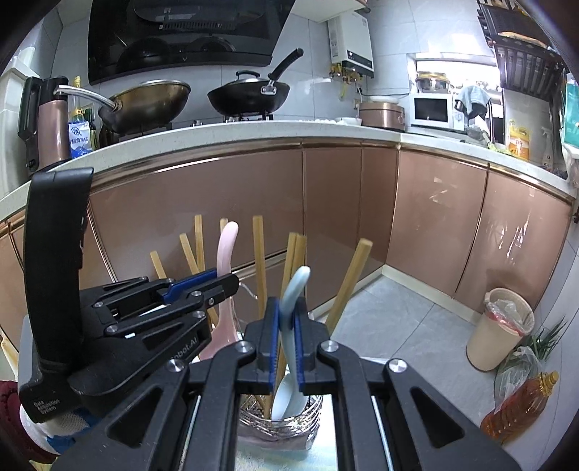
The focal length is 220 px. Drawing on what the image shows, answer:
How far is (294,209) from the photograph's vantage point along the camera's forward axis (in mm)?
641

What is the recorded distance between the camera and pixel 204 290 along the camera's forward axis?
5.78 inches

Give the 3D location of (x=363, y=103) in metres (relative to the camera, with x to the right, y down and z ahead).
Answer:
(0.504, -0.921, 1.182)

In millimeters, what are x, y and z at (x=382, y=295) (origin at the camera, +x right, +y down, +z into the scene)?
(493, 266, 1051)

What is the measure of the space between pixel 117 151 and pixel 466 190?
1.119m

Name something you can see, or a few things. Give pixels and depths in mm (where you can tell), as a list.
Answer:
- white counter (253, 130): 473 mm
- pink spoon (226, 246): 174 mm
- oil bottle (521, 405)
- lined bin (499, 329)
- light blue spoon (295, 290): 109 mm

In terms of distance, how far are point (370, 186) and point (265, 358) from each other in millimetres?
874

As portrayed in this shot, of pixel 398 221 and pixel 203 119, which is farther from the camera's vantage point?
pixel 398 221

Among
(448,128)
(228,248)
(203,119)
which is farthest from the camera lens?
(448,128)

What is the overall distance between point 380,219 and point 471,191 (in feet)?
1.492

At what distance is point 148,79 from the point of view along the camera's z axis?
0.620 meters

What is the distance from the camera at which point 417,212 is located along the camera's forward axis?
0.904 meters

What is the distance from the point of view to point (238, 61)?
30.54 inches

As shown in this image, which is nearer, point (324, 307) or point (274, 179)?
point (274, 179)

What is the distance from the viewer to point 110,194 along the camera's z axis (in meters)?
0.342

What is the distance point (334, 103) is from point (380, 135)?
27.13 inches

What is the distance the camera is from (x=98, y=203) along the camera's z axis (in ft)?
1.082

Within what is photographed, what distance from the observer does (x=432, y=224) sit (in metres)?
0.855
